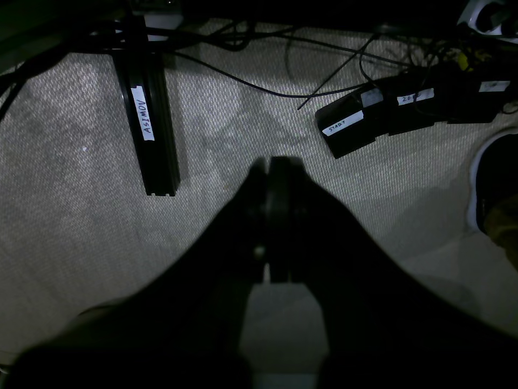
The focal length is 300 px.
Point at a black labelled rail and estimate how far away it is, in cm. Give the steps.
Position in the image: (145, 130)
Opposite edges: (127, 113), (168, 103)
Apparent span = √((168 - 127)² + (113 - 103)²) = 42 px
Actual span ≈ 6.7 cm
Depth = focal length × actual span / apparent span = 300 × 6.7 / 42 = 47.9 cm
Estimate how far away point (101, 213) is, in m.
0.63
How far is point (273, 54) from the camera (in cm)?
49.7
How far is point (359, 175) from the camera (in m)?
0.66
